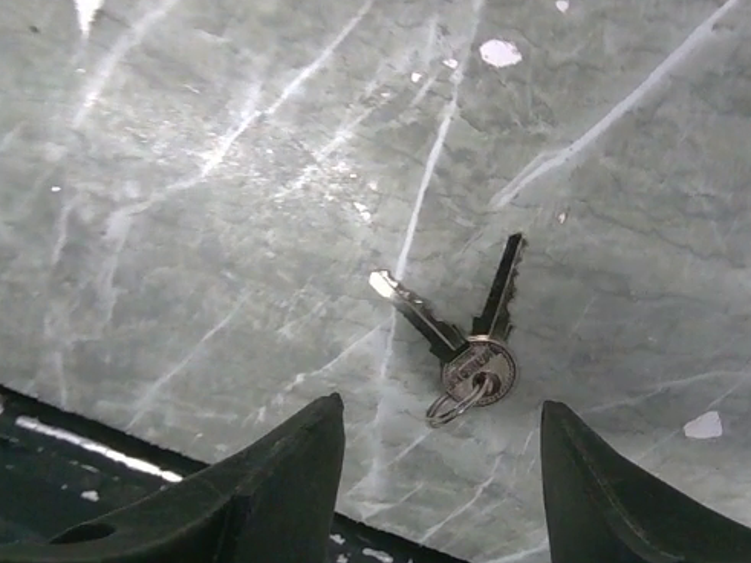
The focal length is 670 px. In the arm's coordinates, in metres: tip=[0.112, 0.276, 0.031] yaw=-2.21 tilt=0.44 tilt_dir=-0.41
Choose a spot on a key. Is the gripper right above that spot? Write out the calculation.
Key: at (441, 332)
Where the gripper would land: (451, 366)
Gap right in the picture ≈ -0.003 m
Gap up in the picture ≈ 0.009 m
Picture right, in the arm's axes = (cos(yaw), sin(yaw)) = (cos(-2.21), sin(-2.21)) = (-0.597, -0.803)
Picture up, in the arm's axes = (-sin(yaw), cos(yaw)) = (0.803, -0.597)
Move = gap right * picture right + gap up * picture up = -0.003 * (-0.597, -0.803) + 0.009 * (0.803, -0.597) = (0.009, -0.003) m
New position = tip + move = (0.112, 0.276) + (0.009, -0.003) = (0.121, 0.273) m
Distance to move = sqrt(0.009^2 + (-0.003)^2) = 0.009 m
Lined up (within 0.02 m)? 0.009 < 0.02, so yes
